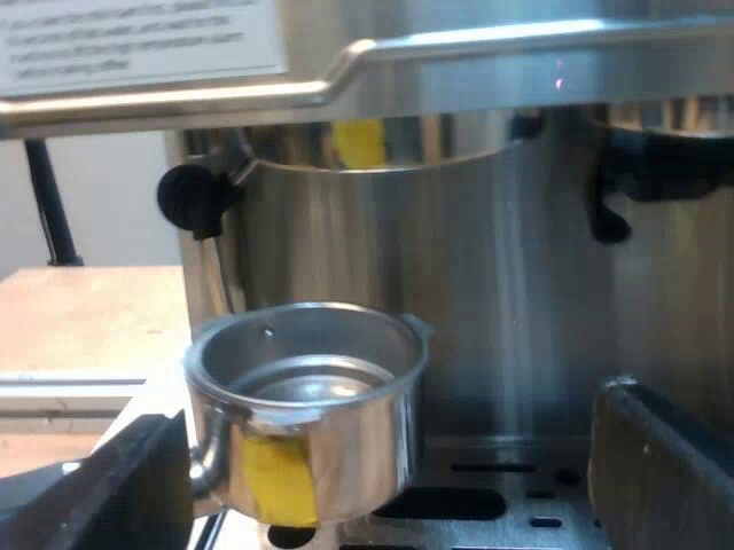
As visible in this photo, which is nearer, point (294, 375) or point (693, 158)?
point (294, 375)

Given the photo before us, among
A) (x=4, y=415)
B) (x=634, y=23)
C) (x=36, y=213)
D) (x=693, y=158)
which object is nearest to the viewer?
(x=634, y=23)

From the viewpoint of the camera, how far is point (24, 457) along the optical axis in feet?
1.407

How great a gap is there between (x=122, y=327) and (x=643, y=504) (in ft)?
1.832

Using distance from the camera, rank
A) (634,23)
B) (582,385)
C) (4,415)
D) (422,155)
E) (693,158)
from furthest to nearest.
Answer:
(4,415), (582,385), (693,158), (422,155), (634,23)

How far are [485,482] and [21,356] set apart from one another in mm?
420

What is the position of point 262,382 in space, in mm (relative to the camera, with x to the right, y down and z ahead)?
(-32, 26, 193)

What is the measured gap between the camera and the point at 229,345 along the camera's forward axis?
0.621 ft

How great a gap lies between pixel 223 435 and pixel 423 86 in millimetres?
90

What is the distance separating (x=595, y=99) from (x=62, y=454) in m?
0.394

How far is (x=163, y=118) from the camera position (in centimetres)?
16.1

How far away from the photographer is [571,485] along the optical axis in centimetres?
28.9

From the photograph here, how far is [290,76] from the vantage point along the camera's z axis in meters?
0.155

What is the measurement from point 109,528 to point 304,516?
89 mm

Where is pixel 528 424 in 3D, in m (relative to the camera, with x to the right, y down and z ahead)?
(0.068, 0.062, 0.317)

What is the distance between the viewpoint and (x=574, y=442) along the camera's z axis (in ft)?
1.028

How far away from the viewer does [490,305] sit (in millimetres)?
299

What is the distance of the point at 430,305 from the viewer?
301 millimetres

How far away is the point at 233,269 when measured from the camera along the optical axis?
0.300 m

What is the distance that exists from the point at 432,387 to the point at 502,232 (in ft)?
0.255

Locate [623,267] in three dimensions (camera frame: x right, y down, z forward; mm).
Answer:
(101, -8, 288)

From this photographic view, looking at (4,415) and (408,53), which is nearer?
(408,53)

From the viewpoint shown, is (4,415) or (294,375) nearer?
(294,375)
